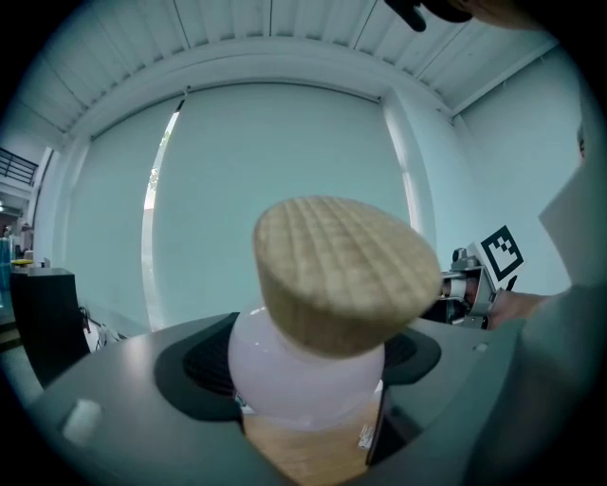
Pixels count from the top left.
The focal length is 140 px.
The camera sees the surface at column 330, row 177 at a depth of 80 cm.
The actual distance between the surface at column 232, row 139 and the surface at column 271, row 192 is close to 47 cm.
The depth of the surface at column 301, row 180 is 77 cm.
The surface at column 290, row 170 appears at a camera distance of 77 cm.
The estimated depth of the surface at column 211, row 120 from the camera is 72 cm.
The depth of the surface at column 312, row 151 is 79 cm.
